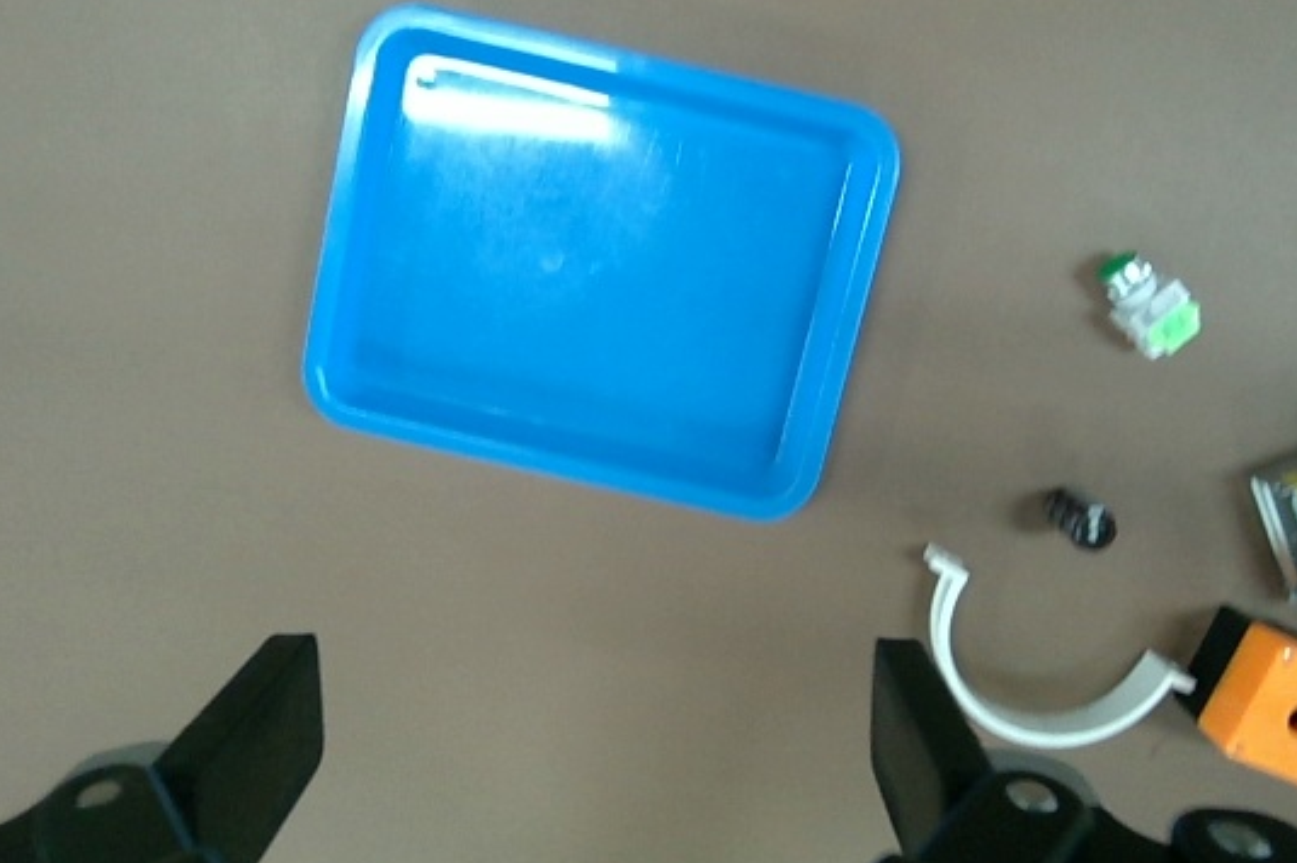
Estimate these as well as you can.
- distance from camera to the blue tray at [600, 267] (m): 0.602
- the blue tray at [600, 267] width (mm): 334
